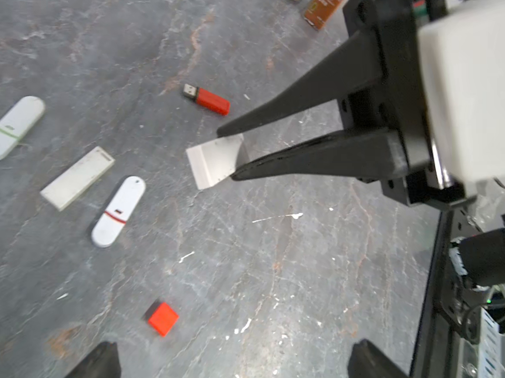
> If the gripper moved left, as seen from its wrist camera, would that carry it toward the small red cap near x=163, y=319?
yes
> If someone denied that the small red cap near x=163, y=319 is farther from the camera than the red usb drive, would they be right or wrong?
right
